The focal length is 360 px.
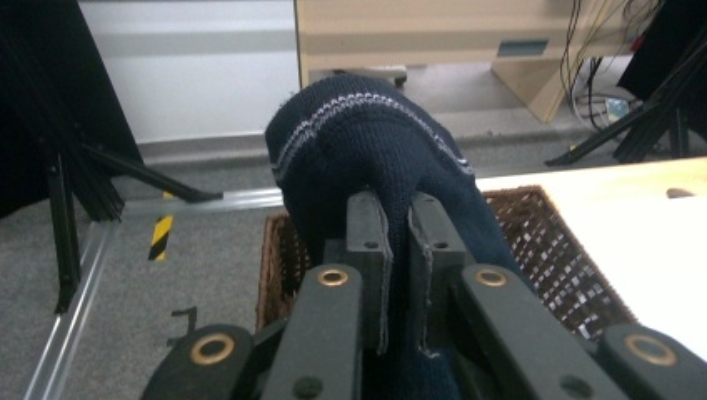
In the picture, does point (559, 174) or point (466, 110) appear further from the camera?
point (466, 110)

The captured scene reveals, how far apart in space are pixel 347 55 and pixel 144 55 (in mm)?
689

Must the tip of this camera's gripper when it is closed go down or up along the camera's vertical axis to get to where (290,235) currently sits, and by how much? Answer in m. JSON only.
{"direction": "down", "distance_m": 0.024}

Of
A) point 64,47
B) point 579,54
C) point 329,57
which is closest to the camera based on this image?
point 64,47

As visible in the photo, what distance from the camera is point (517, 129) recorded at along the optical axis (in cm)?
172.7

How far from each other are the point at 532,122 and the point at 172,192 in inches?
64.05

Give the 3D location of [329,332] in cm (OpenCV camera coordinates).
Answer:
(-0.4, 2.0, 5.5)

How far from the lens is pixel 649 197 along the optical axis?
1.789 feet

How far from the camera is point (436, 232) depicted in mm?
80

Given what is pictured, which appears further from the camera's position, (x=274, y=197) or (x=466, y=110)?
(x=466, y=110)

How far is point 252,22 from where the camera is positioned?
1.16 metres

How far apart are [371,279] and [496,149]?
167.9 centimetres

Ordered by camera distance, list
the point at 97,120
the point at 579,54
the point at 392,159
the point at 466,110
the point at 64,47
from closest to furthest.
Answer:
the point at 392,159 → the point at 64,47 → the point at 97,120 → the point at 579,54 → the point at 466,110

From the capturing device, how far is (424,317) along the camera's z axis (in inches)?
3.02

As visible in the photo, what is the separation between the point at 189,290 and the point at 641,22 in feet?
6.52

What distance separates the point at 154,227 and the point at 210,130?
1.439 ft

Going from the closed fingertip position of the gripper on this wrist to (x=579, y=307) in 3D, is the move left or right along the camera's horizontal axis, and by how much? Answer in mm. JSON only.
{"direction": "right", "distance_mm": 178}

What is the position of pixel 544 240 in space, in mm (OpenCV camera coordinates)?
(178, 38, 337)

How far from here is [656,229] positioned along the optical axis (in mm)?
476

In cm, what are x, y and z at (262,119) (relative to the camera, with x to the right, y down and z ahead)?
(-36.0, -32.0, 142.7)

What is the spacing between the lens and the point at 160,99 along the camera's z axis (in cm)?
128.0

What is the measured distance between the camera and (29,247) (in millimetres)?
1106

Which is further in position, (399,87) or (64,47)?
(399,87)

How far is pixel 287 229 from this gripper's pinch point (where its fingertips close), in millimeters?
210

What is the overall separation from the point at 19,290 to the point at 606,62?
2733mm

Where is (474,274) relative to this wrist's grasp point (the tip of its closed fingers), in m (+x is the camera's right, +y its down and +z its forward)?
(0.013, 0.007, -0.045)

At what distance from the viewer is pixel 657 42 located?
1437 mm
